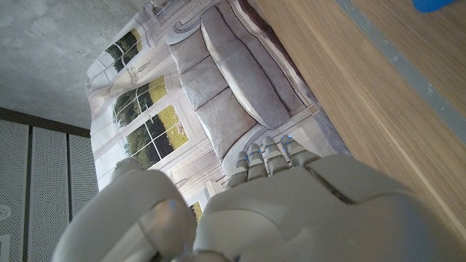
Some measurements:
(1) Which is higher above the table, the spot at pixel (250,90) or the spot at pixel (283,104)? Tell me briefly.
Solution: It's the spot at pixel (250,90).
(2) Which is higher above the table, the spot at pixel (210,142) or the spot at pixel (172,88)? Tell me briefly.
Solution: It's the spot at pixel (172,88).
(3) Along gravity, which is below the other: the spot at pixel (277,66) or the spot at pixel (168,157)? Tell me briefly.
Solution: The spot at pixel (277,66) is lower.
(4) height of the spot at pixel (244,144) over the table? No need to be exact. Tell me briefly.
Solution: It's 10 inches up.
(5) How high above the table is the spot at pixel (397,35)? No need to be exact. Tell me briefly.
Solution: Its height is 0 inches.
